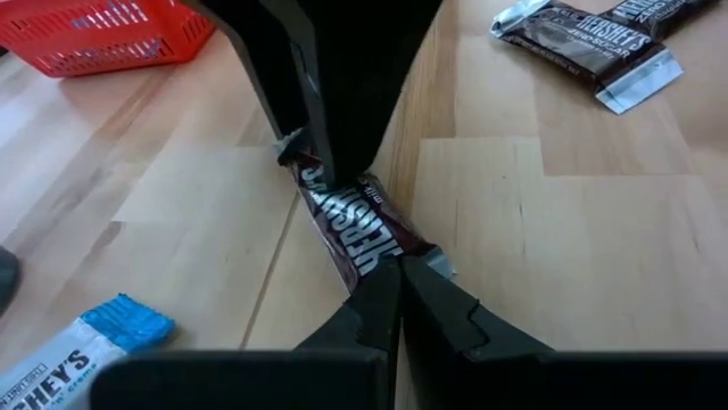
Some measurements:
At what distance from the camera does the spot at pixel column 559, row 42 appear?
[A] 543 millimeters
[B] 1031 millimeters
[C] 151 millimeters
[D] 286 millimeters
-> C
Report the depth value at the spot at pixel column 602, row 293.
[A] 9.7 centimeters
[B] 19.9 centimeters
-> A
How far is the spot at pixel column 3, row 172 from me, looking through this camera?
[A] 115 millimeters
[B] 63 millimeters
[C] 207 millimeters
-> C
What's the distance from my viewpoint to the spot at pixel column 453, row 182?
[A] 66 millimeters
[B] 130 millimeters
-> B
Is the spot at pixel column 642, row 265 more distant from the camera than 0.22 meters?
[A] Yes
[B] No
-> B
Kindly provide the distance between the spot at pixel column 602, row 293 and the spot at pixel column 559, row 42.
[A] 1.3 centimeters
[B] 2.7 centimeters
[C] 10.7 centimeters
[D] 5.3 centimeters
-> C
